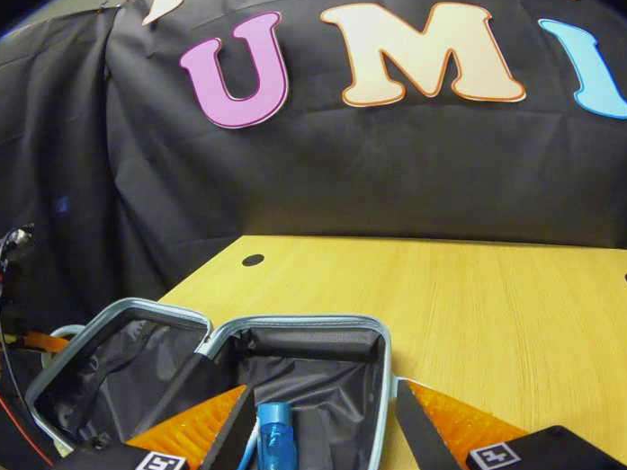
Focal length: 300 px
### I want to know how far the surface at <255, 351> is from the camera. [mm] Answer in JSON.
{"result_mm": 367}

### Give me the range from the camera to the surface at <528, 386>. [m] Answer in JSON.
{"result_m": 0.240}

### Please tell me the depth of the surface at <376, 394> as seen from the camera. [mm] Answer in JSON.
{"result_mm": 251}

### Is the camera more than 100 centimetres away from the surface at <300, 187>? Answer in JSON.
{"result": false}

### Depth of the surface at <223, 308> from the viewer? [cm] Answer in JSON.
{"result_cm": 52.9}

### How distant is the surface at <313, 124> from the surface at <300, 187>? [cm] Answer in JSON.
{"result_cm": 17.3}

